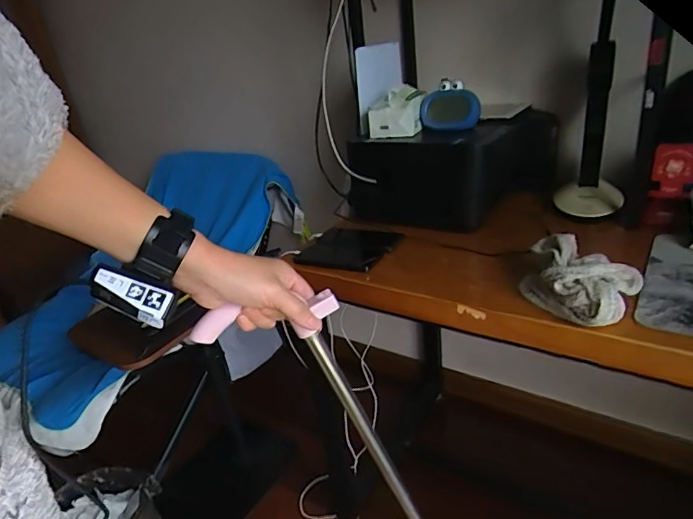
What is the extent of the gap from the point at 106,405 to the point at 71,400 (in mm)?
88

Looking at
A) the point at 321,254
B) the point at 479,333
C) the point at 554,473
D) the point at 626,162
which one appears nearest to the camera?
the point at 479,333

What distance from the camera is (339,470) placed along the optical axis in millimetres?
1265

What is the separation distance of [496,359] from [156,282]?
116.8 cm

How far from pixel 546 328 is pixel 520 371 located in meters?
0.794

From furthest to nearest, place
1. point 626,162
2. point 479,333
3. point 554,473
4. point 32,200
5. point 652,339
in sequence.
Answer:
point 554,473 > point 626,162 > point 479,333 > point 652,339 > point 32,200

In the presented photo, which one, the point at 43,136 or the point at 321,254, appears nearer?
the point at 43,136

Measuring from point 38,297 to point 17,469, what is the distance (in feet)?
4.249

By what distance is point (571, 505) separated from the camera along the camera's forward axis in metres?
1.143

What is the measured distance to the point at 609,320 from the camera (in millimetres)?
552

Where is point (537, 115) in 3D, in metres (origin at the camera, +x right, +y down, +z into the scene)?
(0.411, -0.311, 1.003)

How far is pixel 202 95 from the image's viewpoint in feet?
5.954

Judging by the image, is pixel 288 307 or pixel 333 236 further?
pixel 333 236

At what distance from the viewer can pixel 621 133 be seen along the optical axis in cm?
101.4

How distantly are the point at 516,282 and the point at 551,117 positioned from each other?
0.494 meters

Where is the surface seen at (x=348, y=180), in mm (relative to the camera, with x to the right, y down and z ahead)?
(5, -176, 1043)

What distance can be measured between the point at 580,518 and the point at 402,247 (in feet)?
2.741

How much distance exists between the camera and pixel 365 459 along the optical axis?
4.123 feet

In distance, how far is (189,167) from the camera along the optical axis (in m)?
1.625

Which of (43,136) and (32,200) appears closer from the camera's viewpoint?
(43,136)

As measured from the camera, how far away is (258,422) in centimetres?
141.4

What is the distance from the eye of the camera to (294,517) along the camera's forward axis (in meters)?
1.195

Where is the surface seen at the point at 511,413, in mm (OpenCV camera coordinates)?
(496, 465, 1402)
